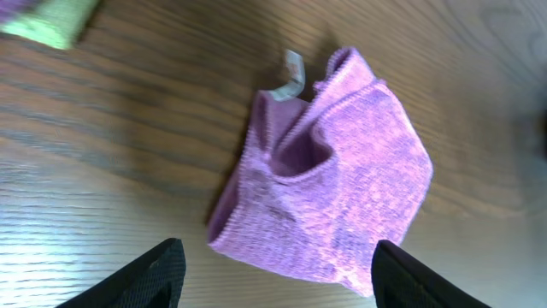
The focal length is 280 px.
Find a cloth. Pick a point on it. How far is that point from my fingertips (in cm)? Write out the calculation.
Where the fingertips would meet: at (272, 252), depth: about 9.5 cm
Cloth: at (323, 195), depth: about 16.7 cm
Forward = object depth - fingertip depth = 16.7 - 9.5 = 7.2 cm
Right of the fingertips: about 3.0 cm
Down from the fingertips: about -0.9 cm
Distance = sqrt(forward^2 + right^2 + down^2) = sqrt(7.2^2 + 3.0^2 + (-0.9)^2) = 7.9 cm
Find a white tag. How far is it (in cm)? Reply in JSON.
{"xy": [289, 91], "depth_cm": 18.2}
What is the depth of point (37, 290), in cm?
14.0
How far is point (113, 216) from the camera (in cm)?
15.4
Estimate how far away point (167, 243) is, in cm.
8.7
